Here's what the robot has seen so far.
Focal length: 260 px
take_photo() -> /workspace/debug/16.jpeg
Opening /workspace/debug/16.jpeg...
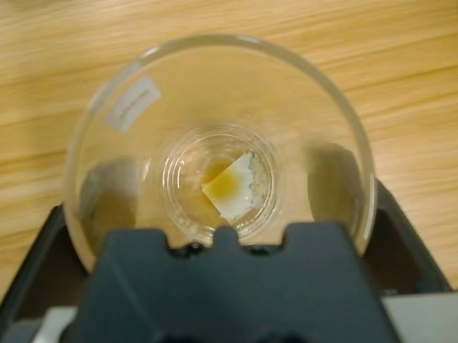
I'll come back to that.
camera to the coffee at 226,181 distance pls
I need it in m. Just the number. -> 0.134
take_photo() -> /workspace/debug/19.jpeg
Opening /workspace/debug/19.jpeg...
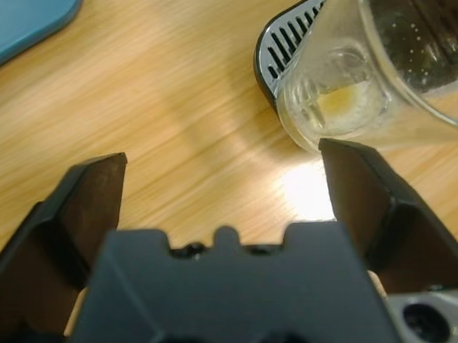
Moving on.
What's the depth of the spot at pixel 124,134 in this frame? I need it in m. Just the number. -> 0.161
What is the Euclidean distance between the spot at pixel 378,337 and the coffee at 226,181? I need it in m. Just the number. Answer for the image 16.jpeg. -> 0.099
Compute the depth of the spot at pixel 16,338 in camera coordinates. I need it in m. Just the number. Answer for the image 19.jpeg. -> 0.057
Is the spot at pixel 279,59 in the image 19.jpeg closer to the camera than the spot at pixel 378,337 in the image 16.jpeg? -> No.
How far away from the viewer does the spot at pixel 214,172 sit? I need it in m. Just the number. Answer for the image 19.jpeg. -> 0.168
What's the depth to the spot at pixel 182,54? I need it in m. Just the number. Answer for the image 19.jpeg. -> 0.169
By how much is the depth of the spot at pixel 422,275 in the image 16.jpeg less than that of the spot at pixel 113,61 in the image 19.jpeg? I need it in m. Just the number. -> 0.094
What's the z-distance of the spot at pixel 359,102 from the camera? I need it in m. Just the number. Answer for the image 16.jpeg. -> 0.148
